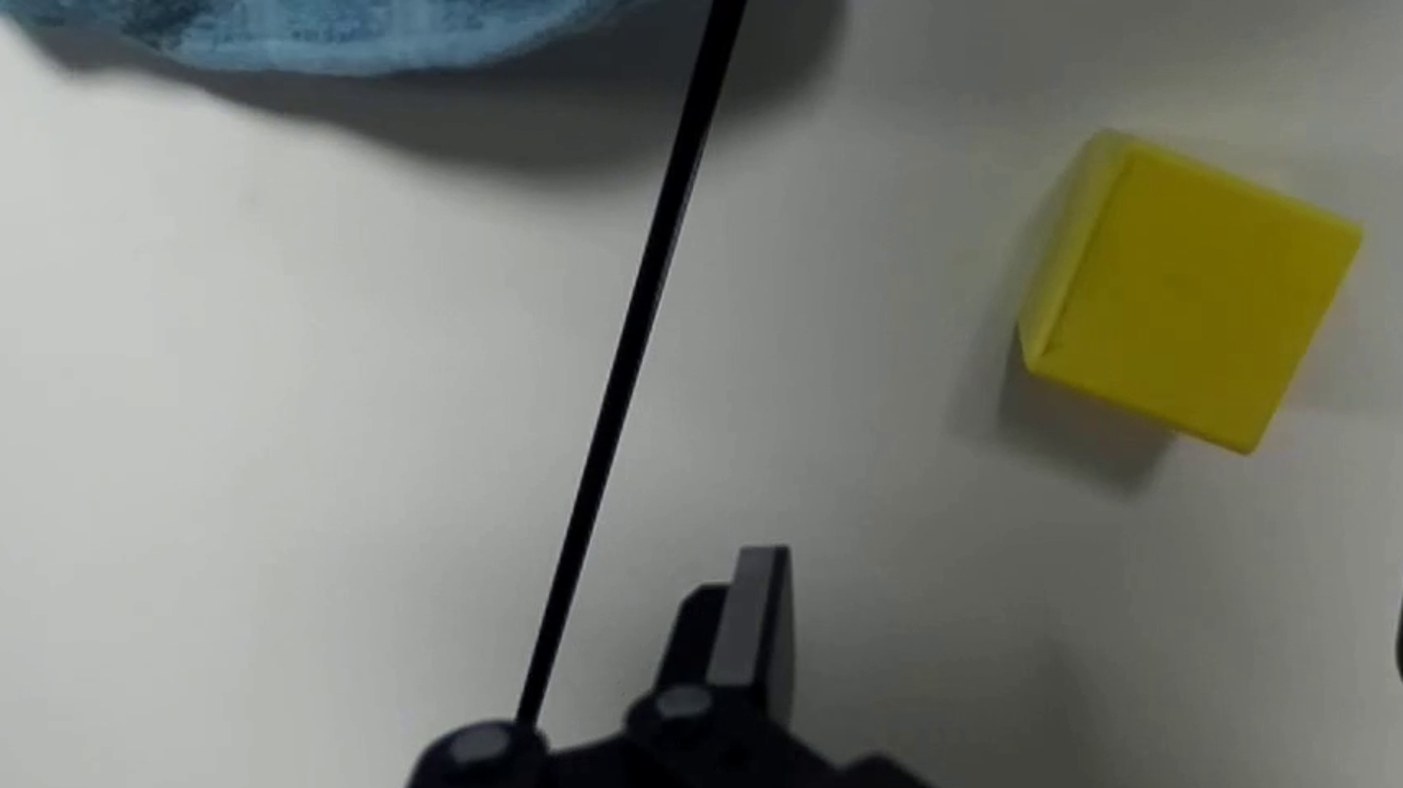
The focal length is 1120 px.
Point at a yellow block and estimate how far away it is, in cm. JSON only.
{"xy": [1198, 300], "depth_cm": 21.6}
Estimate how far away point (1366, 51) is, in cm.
24.7
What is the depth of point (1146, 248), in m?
0.21
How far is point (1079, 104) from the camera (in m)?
0.26
